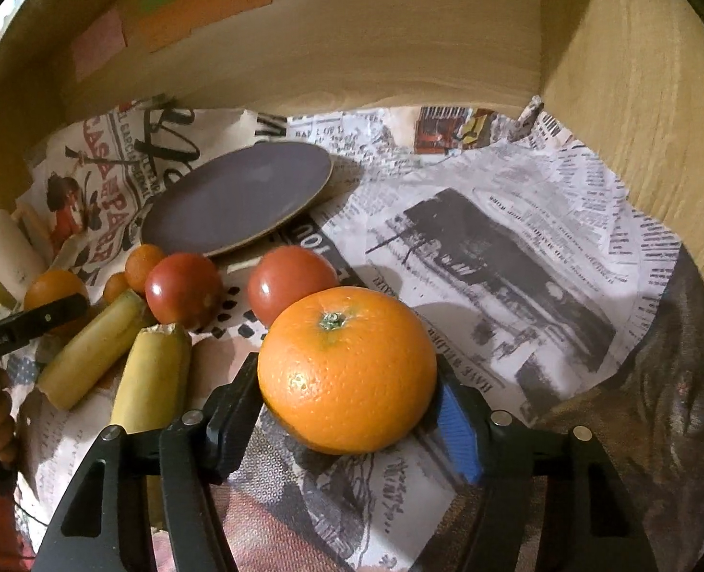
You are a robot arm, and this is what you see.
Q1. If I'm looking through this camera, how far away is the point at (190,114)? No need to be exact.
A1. 27 cm

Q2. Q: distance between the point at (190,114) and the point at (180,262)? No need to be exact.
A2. 24 cm

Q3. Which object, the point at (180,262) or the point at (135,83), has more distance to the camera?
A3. the point at (135,83)

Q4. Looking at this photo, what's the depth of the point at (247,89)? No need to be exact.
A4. 31 cm

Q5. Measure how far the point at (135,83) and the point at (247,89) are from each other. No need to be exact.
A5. 20 cm

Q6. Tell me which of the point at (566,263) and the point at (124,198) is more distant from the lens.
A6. the point at (124,198)

